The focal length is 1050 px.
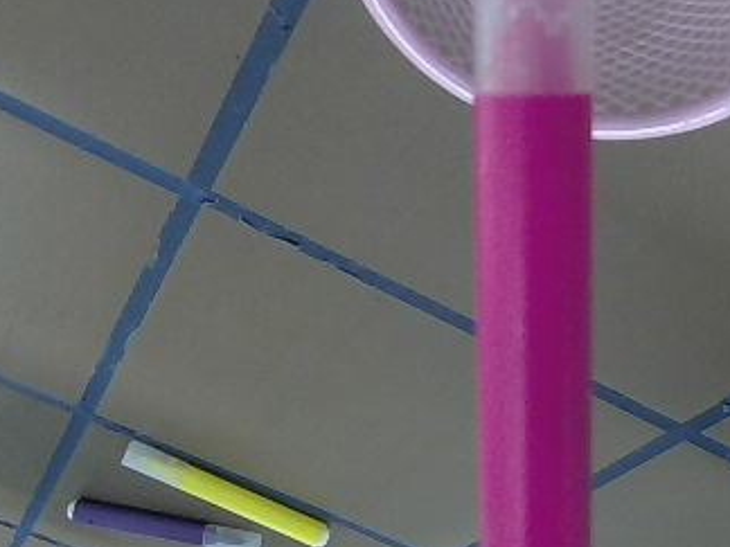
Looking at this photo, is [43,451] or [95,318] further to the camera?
[43,451]

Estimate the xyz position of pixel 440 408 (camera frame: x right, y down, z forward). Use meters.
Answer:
(0.036, 0.065, 0.504)

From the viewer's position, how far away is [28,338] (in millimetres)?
556

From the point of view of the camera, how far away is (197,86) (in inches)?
14.74

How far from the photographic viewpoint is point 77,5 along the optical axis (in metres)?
0.360

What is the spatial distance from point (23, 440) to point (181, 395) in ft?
0.509

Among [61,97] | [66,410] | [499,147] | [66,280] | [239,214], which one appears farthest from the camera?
[66,410]

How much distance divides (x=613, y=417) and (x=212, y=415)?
0.725 feet

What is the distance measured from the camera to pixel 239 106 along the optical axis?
0.377m

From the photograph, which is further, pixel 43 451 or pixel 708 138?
pixel 43 451

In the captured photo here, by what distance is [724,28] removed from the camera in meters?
0.198

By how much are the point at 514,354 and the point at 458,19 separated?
0.088m

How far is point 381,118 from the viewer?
361 mm

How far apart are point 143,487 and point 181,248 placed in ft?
0.889

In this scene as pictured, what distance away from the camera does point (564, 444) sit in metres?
0.137

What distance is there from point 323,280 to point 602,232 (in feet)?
0.414

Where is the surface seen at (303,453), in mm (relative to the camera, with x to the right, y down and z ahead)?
(-34, 100, 580)

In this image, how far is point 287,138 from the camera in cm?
38.3

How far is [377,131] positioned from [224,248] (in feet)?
0.358

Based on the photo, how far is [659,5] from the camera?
21.2 cm

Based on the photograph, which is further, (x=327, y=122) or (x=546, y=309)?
(x=327, y=122)

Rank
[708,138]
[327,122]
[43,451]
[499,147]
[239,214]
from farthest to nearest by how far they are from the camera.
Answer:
[43,451], [239,214], [327,122], [708,138], [499,147]

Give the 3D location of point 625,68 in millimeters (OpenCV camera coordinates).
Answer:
(52, -41, 208)
